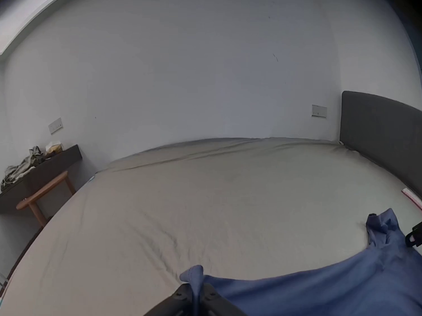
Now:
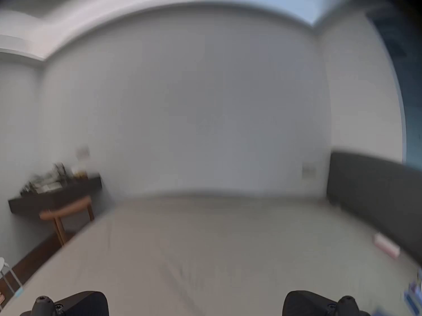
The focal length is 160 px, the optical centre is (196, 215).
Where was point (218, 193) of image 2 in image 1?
[216, 139]
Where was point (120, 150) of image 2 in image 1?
[94, 111]
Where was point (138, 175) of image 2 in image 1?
[118, 134]
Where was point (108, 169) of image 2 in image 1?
[85, 138]
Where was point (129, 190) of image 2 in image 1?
[112, 153]
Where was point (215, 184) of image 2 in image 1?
[212, 129]
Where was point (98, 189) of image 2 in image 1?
[77, 160]
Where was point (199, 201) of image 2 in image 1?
[194, 150]
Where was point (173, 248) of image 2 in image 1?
[164, 210]
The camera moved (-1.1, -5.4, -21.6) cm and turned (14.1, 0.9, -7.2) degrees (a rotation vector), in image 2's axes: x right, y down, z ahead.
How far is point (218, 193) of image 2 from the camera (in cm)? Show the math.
In image 1: (216, 139)
Lens distortion: too large to triangulate
Estimated depth ≈ 138.3 cm
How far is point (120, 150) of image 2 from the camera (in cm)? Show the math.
In image 1: (94, 111)
Lens distortion: too large to triangulate
Estimated depth ≈ 125.7 cm
